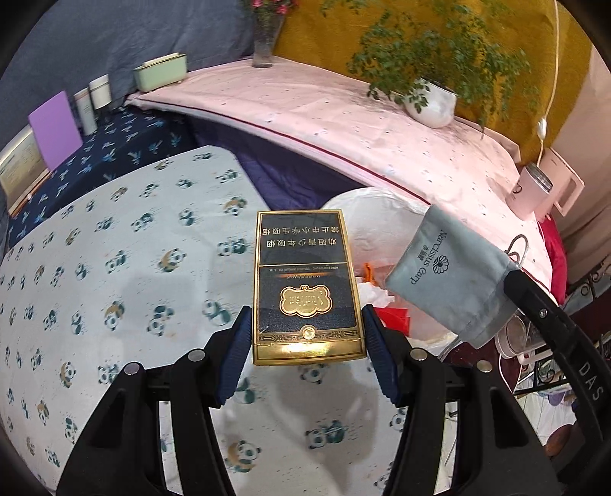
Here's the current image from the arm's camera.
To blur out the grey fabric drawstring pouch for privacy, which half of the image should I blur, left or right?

Right.

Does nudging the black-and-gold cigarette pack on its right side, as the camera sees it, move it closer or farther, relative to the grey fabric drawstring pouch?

Farther.

